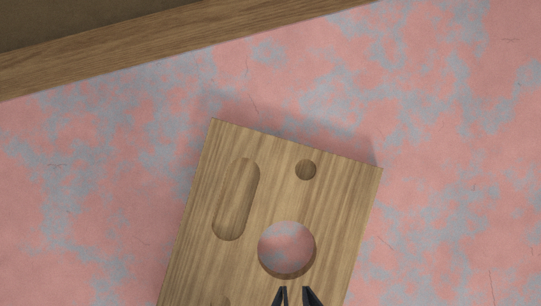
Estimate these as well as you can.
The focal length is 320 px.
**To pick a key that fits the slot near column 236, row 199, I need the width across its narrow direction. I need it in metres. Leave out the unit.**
0.03

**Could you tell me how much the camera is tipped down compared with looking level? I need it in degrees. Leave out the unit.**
88

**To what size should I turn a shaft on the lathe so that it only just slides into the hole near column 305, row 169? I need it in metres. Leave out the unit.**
0.02

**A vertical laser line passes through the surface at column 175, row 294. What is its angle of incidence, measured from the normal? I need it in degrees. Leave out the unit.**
0

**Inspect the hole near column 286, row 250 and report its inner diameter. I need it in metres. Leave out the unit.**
0.05

